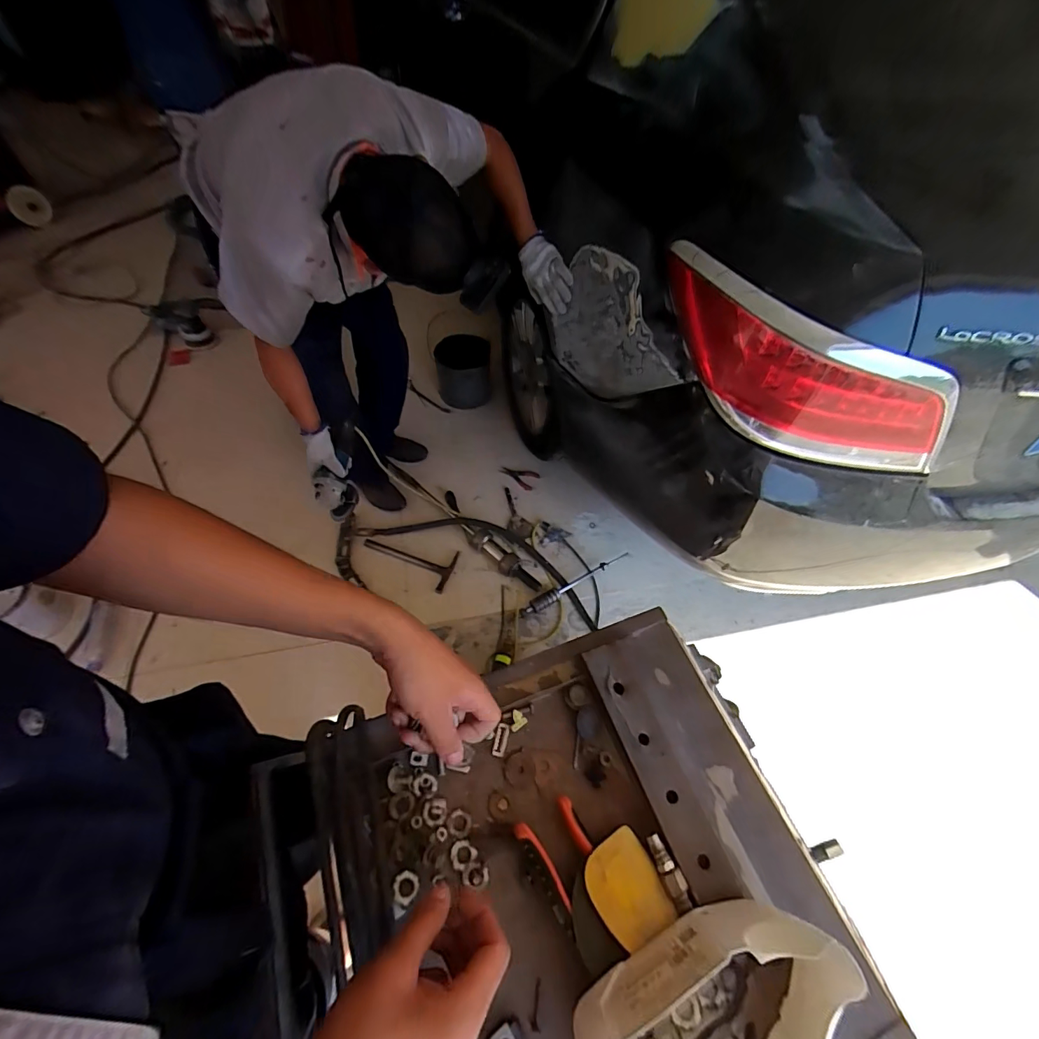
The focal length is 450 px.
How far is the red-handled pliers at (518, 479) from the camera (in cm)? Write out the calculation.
Edge pixels: (500, 468), (532, 488)
Actual size across the view ≈ 14.5 cm
Size in pixels = √((532 − 500)² + (488 − 468)²) = 38 px
Distance = focal length × actual size / size in pixels = 450 × 14.5 / 38 = 171.7 cm
